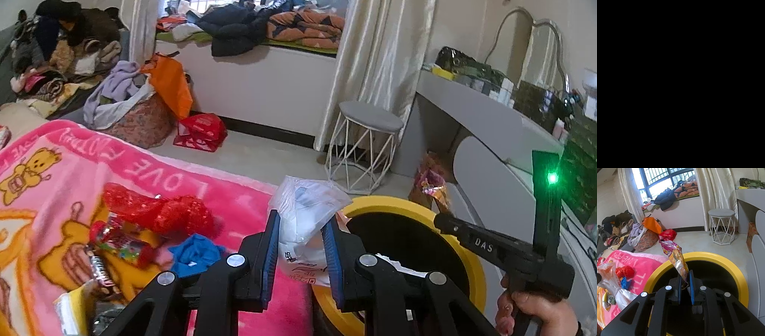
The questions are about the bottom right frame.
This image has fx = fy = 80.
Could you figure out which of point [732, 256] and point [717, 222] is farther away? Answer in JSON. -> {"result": "point [717, 222]"}
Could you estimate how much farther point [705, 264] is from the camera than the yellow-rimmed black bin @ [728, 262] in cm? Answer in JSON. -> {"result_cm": 5.7}
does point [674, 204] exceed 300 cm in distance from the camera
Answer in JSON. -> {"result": false}
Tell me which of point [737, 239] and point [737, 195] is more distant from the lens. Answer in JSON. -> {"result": "point [737, 239]"}
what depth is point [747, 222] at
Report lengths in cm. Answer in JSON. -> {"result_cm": 85.2}
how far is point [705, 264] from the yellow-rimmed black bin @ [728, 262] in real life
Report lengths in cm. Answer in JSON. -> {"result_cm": 7.8}
